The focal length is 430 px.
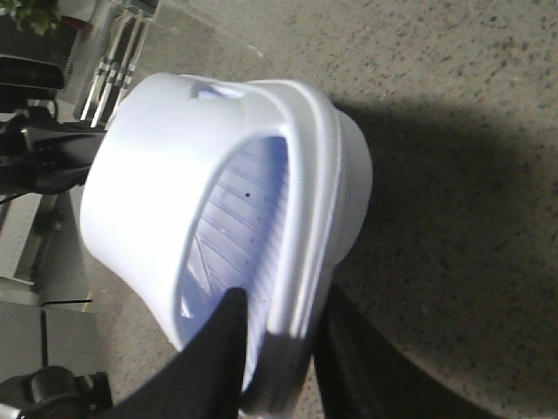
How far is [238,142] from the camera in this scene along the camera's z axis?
128mm

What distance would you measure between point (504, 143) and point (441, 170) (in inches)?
1.08

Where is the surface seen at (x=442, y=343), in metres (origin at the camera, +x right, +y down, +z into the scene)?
(0.062, 0.055, 0.166)

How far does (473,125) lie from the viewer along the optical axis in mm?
183

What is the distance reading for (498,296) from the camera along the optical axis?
15.5 cm

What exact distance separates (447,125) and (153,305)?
5.71 inches

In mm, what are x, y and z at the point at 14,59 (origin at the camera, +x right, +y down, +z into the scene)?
(-226, -119, 364)

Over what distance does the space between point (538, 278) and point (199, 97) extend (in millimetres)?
134

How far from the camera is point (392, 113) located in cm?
22.2

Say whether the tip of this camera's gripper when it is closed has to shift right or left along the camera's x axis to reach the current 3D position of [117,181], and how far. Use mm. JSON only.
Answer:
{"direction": "left", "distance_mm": 61}

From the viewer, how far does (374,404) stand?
69mm

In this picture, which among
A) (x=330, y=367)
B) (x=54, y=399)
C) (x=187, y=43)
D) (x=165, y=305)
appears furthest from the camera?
(x=187, y=43)

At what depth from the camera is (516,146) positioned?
0.165 meters

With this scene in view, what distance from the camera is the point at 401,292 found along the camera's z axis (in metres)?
0.187

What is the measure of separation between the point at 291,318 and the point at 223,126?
6.6cm

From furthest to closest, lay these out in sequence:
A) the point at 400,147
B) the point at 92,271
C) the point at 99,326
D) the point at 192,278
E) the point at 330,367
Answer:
the point at 92,271 → the point at 99,326 → the point at 400,147 → the point at 192,278 → the point at 330,367

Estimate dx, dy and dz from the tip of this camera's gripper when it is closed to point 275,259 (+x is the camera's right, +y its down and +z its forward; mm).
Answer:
(-3, -12, 28)

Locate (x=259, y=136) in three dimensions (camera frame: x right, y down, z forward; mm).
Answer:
(-7, -19, 125)

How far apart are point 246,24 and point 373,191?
0.261m

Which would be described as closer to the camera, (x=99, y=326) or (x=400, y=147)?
(x=400, y=147)

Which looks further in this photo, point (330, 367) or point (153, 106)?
point (153, 106)

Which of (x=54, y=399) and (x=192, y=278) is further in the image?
(x=54, y=399)

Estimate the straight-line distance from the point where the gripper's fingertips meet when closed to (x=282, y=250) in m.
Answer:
0.027

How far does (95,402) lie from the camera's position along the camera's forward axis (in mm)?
481

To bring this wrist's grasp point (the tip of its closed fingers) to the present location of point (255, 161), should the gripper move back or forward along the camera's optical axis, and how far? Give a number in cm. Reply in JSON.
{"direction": "forward", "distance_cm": 4.1}

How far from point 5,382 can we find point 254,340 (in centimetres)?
49.5

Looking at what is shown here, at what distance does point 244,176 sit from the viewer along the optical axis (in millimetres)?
160
